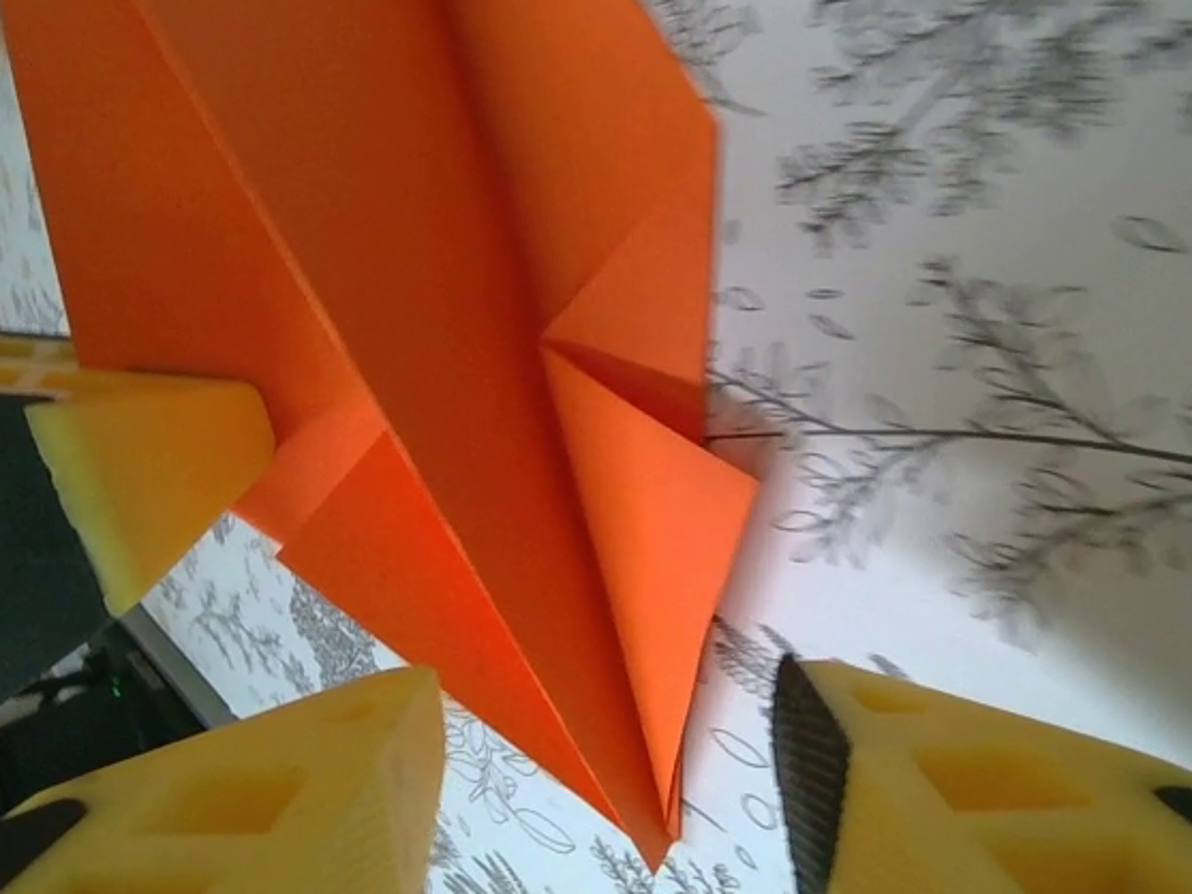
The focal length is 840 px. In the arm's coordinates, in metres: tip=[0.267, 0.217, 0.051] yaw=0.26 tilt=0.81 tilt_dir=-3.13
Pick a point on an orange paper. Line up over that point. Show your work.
Orange paper: at (375, 148)
Going straight down, the gripper lands at: (813, 573)
Error right in the picture ≈ -0.048 m
Error up in the picture ≈ 0.060 m
Picture right, in the arm's axes = (cos(yaw), sin(yaw)) = (cos(0.26), sin(0.26)) = (0.966, 0.257)
Picture up, in the arm's axes = (-sin(yaw), cos(yaw)) = (-0.257, 0.966)
Move = error right × picture right + error up × picture up = -0.048 × (0.966, 0.257) + 0.060 × (-0.257, 0.966) = (-0.062, 0.046) m
New position = tip + move = (0.267, 0.217) + (-0.062, 0.046) = (0.205, 0.263) m
Length of the move = √((-0.062)² + 0.046²) = 0.077 m
Lined up before the move (within 0.02 m)? 0.077 ≥ 0.02, so no
